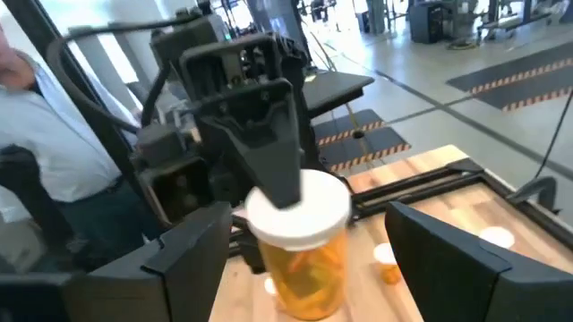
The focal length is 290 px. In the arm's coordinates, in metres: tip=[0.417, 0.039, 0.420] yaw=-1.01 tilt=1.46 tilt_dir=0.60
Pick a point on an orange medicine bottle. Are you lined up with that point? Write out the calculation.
Orange medicine bottle: at (299, 232)
Spot straight below the gripper: (314, 221)
Offset right in the image ≈ -0.006 m
Offset up in the image ≈ -0.004 m
Image right, in the arm's axes = (cos(yaw), sin(yaw)) = (cos(-1.01), sin(-1.01)) = (0.532, -0.847)
Image up, in the arm's axes = (-sin(yaw), cos(yaw)) = (0.847, 0.532)
Move = offset right × image right + offset up × image up = -0.006 × (0.532, -0.847) + (-0.004) × (0.847, 0.532) = (-0.007, 0.003) m
New position = tip + move = (0.417, 0.039) + (-0.007, 0.003) = (0.410, 0.042) m
Length of the move = √((-0.007)² + 0.003²) = 0.008 m
Lined up (within 0.02 m)? 0.008 < 0.02, so yes
